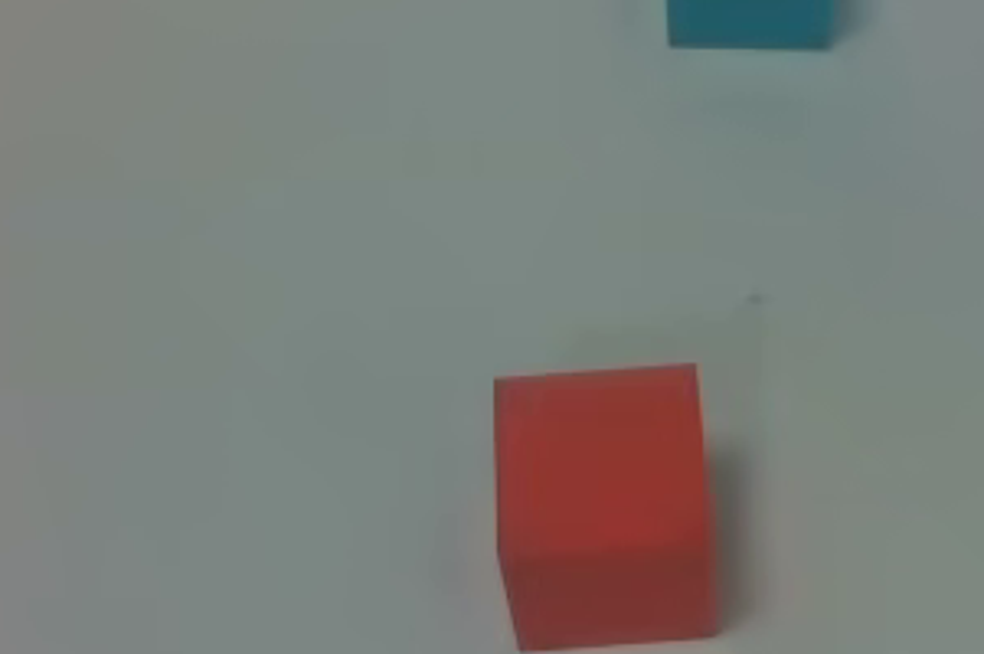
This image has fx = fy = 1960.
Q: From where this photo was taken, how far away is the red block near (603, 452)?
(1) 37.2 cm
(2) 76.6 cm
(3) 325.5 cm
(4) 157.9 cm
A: 1
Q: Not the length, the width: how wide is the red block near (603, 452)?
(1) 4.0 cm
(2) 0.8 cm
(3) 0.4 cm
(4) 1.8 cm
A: 1
